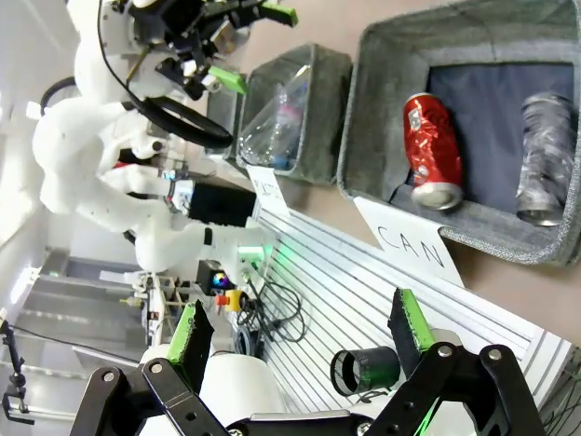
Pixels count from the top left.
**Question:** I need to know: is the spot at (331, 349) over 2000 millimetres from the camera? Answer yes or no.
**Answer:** No

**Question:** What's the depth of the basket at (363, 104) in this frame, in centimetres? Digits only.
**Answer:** 40.5

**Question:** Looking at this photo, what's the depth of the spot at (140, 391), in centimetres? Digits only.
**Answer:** 9.2

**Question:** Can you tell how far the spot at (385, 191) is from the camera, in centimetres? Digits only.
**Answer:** 43.6

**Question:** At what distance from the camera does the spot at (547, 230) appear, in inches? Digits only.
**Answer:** 9.6

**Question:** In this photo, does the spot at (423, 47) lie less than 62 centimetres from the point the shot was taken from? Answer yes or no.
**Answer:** Yes

